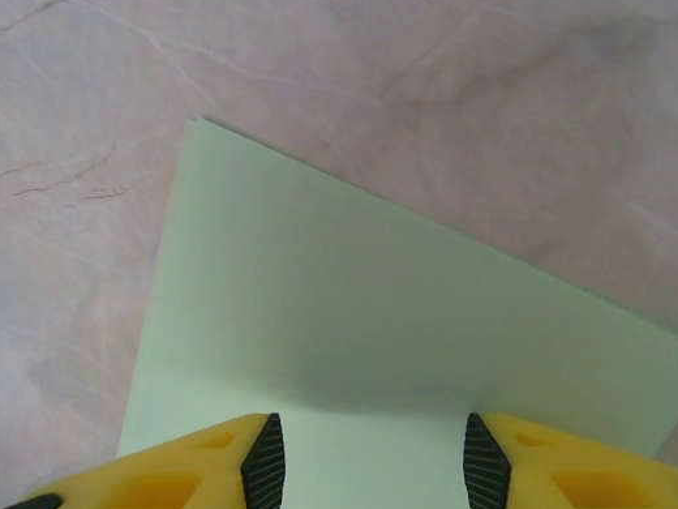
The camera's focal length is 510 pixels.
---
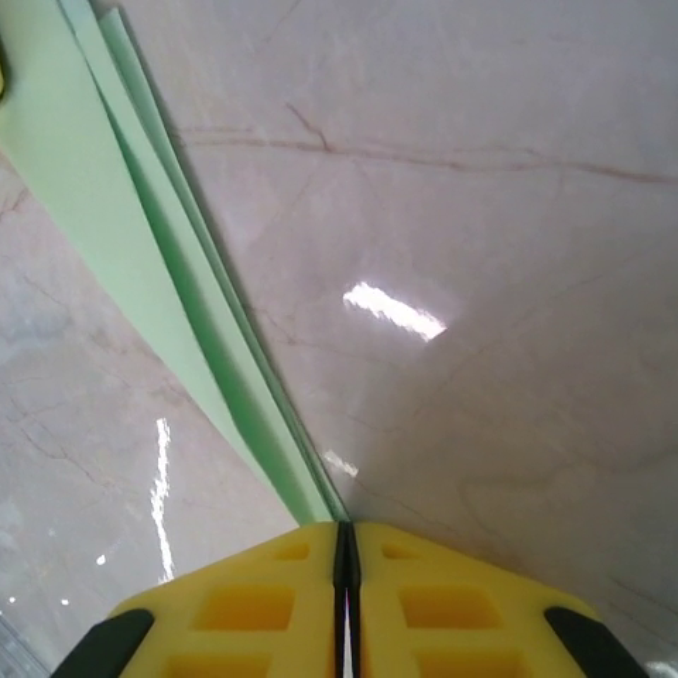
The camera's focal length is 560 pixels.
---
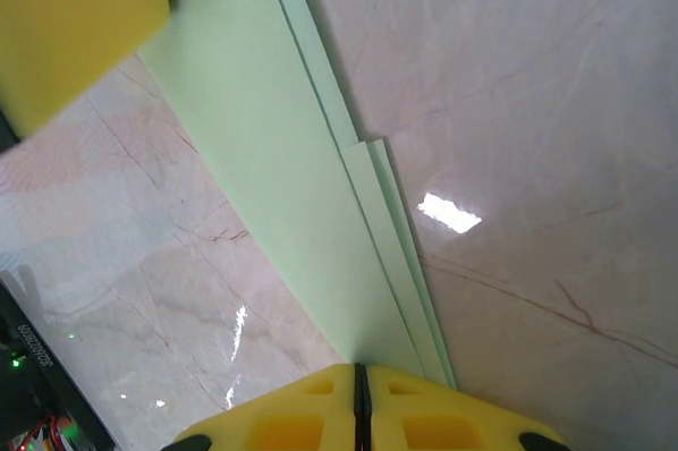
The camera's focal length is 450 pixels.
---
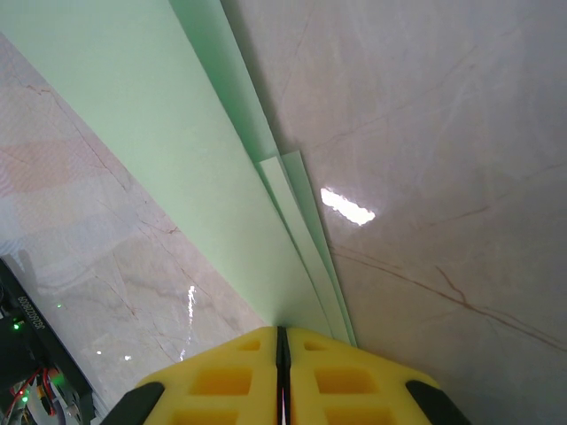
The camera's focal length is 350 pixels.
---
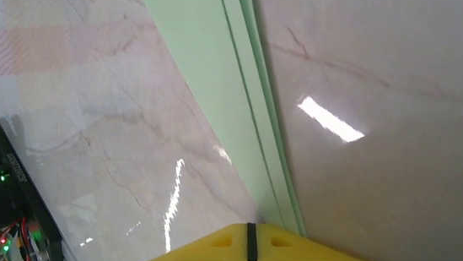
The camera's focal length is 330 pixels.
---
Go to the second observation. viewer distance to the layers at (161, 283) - 10 cm.
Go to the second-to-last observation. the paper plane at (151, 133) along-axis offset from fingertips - 4 cm.
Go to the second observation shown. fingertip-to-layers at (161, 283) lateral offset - Left: 3 cm.
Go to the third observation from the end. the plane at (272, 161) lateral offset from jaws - Left: 2 cm.
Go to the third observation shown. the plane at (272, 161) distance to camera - 9 cm.
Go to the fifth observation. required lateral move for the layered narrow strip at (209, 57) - Left.
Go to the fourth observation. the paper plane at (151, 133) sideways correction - Left: 4 cm.
